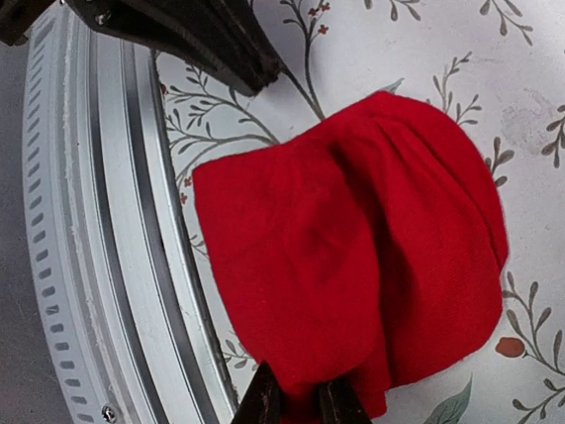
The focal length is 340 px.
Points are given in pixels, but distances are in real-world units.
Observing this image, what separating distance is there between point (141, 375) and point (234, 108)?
12.6cm

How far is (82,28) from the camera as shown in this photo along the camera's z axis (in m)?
0.171

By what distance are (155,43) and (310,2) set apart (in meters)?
0.063

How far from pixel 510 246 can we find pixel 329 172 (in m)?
0.063

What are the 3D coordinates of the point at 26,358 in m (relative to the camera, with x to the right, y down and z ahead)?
(-0.181, 0.104, 0.176)

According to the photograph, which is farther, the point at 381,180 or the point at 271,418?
the point at 381,180

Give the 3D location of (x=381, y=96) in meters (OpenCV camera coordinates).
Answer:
(0.031, -0.037, 0.100)

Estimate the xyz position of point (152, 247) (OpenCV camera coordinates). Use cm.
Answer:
(-5.5, 1.5, 13.7)

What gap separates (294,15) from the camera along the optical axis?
11.9 centimetres

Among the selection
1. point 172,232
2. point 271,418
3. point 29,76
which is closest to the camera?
point 271,418

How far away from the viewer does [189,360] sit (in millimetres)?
128

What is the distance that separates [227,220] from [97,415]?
0.155 metres

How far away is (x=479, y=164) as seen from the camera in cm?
8.9

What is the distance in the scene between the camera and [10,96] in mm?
204

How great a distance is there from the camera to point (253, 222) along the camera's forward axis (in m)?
0.083

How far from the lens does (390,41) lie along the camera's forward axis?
10.5 centimetres

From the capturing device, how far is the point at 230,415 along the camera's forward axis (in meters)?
0.119

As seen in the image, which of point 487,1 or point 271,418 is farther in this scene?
point 487,1

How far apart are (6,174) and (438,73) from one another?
10.92 inches

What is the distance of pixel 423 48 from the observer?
101mm

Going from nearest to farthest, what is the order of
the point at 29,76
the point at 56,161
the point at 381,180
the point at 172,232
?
the point at 381,180 < the point at 172,232 < the point at 56,161 < the point at 29,76

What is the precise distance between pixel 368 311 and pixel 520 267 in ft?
0.183

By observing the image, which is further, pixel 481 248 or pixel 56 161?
pixel 56 161
